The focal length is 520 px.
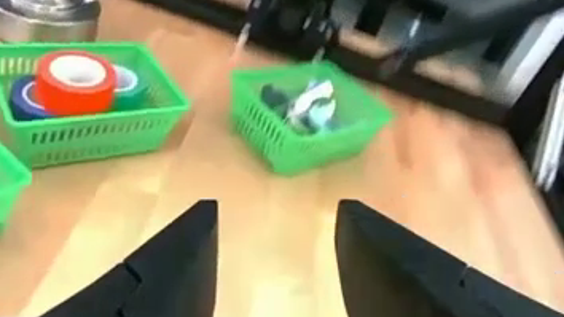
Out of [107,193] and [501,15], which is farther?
[501,15]

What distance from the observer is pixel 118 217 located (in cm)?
39.8

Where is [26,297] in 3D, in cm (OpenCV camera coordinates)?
(-16.5, 8.9, 31.9)

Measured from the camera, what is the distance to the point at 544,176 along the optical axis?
70.3cm

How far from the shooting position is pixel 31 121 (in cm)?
37.6

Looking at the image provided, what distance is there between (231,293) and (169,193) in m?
0.106

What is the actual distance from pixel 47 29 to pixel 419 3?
0.747 meters

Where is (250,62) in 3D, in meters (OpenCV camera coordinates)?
(-0.043, -0.127, 0.680)

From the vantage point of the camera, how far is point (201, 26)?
0.716m

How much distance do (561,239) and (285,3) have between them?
1.443 ft

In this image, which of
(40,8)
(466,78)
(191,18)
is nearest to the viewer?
(40,8)

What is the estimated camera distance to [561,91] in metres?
0.726

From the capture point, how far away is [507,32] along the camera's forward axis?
70.5cm

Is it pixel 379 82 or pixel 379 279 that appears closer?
pixel 379 279

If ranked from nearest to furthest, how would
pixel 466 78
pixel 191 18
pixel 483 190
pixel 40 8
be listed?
1. pixel 40 8
2. pixel 483 190
3. pixel 191 18
4. pixel 466 78

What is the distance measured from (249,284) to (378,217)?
1.029 feet

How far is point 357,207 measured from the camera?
0.103 m

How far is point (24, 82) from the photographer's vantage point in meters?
0.400

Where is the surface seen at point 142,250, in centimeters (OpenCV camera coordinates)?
(-2.1, 1.4, 7.8)

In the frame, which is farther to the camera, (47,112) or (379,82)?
(379,82)

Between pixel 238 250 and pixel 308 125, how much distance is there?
18.0 centimetres

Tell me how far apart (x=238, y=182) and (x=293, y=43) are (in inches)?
12.22

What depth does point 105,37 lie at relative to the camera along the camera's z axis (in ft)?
1.970
